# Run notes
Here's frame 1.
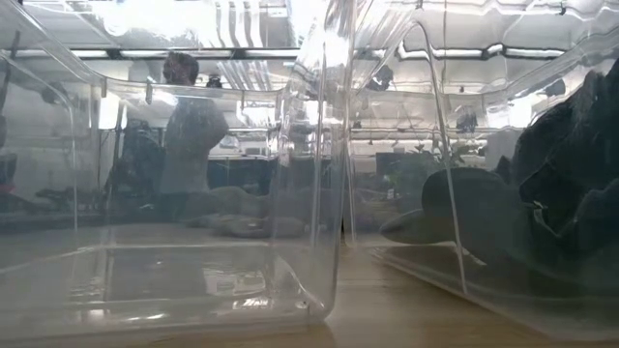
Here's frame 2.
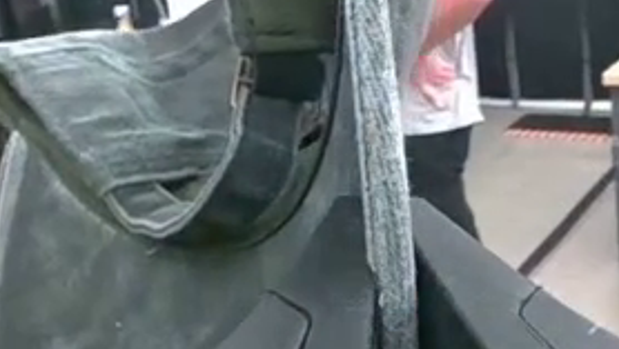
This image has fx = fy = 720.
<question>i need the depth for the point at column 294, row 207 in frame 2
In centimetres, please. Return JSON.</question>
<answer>{"value_cm": 15.2}</answer>
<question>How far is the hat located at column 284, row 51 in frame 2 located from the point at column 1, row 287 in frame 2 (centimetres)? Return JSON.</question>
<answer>{"value_cm": 11.5}</answer>
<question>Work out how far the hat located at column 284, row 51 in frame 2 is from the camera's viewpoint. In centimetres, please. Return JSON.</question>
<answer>{"value_cm": 13.7}</answer>
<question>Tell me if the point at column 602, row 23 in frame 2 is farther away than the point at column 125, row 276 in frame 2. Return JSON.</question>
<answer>{"value": true}</answer>
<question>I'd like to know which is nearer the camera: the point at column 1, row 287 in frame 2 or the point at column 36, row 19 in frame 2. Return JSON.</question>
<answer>{"value": "point at column 1, row 287 in frame 2"}</answer>
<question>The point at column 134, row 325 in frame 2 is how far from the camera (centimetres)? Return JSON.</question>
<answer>{"value_cm": 18.4}</answer>
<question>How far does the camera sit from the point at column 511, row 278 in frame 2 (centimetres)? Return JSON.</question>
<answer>{"value_cm": 8.0}</answer>
